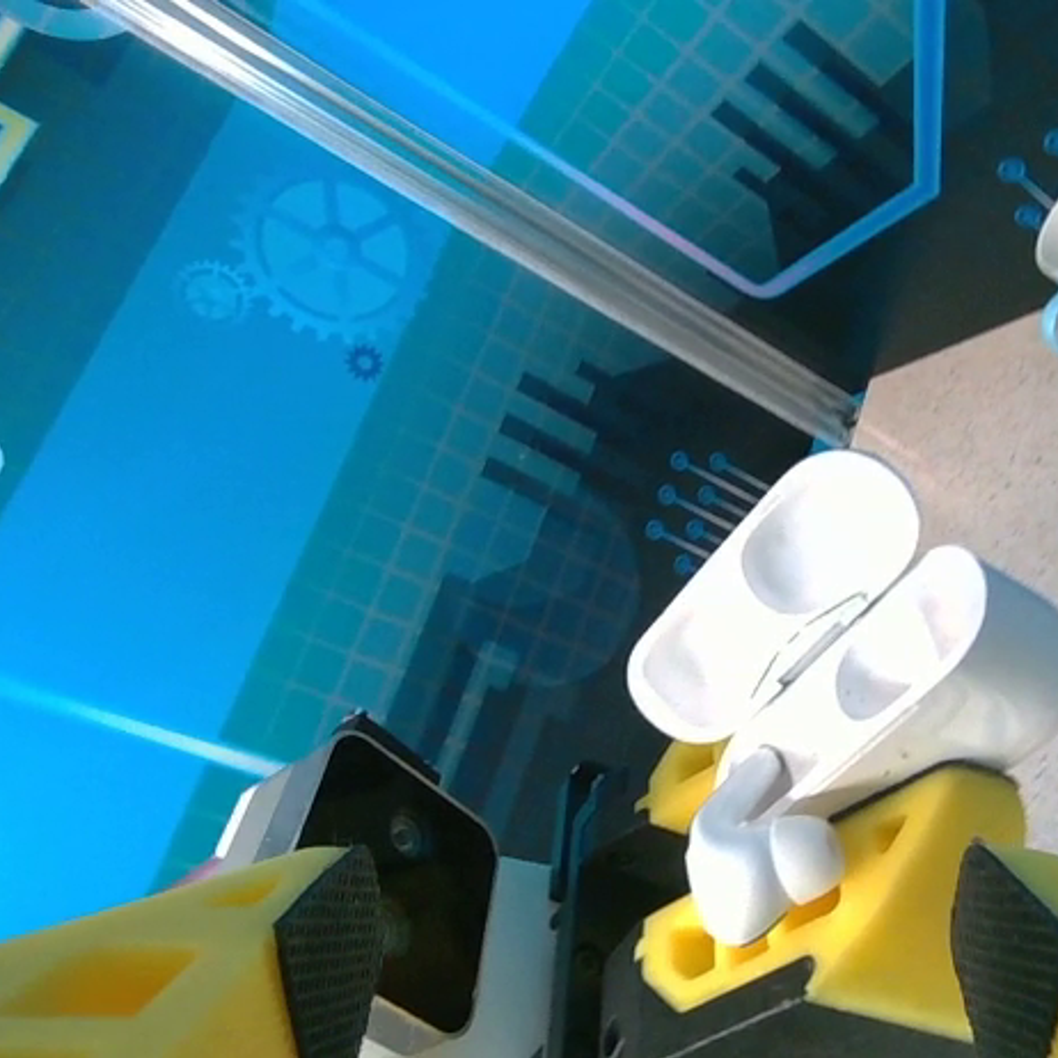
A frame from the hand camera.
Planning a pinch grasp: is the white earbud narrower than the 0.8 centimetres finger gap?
No.

